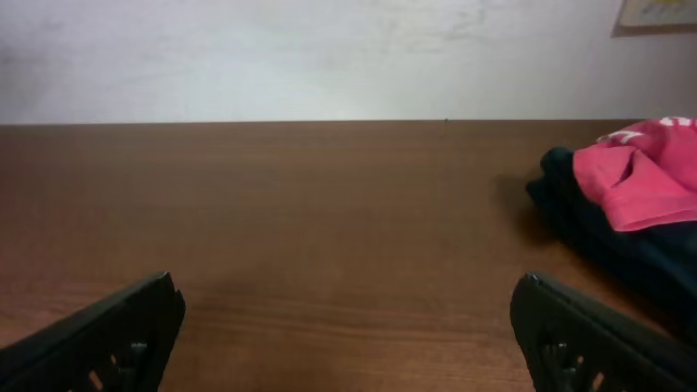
Operator: would 0.3 metres of forward travel leave the gripper short of the navy garment @ (645,257)
Robot: No.
Operator: to reach the navy garment @ (645,257) do the jaws go right?
Robot: Yes.
